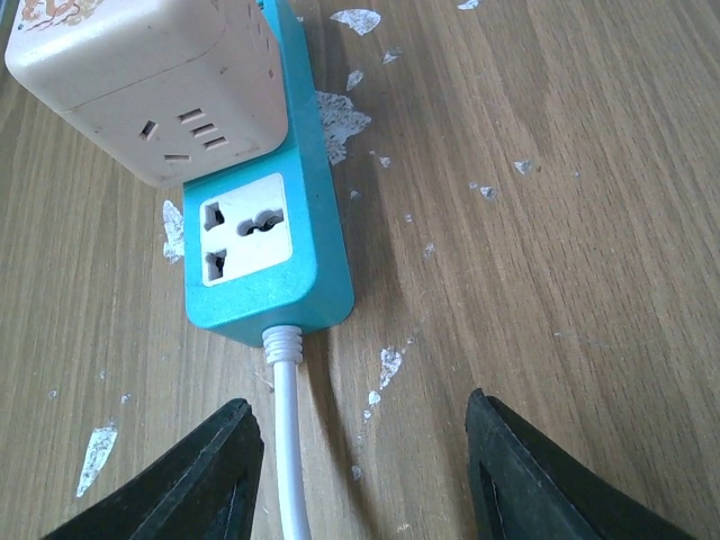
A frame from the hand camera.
Question: A scanner reads this picture one horizontal line at a time, beginning with the bottom line. Which of the turquoise plastic power strip or the plug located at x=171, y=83 does it reach first?
Answer: The turquoise plastic power strip.

Question: Is this statement true or false: the turquoise plastic power strip is not to the right of the plug?
Answer: False.

Question: Of the turquoise plastic power strip or the plug, which would a left-moving sweep hit last?
Answer: The plug.

